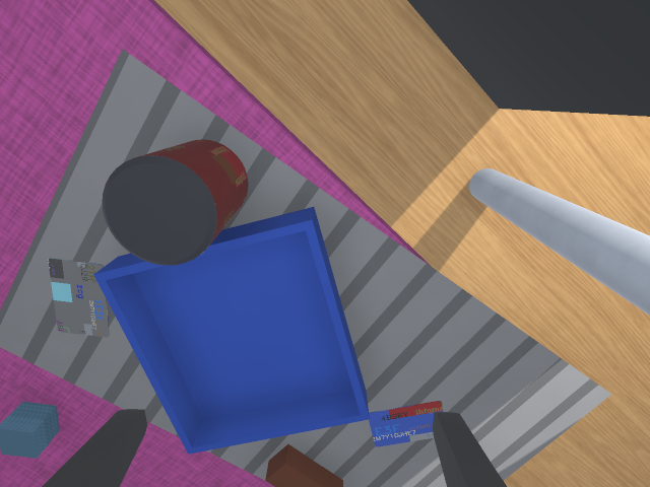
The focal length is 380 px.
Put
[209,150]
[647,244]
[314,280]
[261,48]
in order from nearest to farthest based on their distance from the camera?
[209,150]
[314,280]
[647,244]
[261,48]

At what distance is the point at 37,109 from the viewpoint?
326 millimetres

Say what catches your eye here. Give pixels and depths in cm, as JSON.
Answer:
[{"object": "can", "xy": [174, 200], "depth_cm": 24.0}, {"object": "card", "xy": [78, 297], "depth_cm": 39.0}, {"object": "tray", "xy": [243, 335], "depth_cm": 40.1}, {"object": "block", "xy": [299, 471], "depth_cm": 43.9}]

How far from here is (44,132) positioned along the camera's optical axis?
13.11 inches

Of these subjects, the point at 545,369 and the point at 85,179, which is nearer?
the point at 85,179

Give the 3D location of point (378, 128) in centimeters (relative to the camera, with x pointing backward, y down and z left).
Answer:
(-101.8, -30.9, -14.3)

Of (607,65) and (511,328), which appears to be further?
(607,65)

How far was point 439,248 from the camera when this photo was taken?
1.138m

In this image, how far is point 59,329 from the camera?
40.3 centimetres

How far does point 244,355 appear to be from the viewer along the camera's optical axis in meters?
0.410

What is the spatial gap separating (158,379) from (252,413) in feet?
0.372

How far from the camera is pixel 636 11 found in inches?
16.04

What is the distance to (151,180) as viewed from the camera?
0.772 feet

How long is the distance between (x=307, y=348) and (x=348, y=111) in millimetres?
760

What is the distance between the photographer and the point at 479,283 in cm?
117.8

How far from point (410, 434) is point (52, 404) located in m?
0.420

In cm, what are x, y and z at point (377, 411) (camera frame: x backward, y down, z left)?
(-43.9, 19.4, -6.0)

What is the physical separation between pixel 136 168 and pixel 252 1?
0.874 m
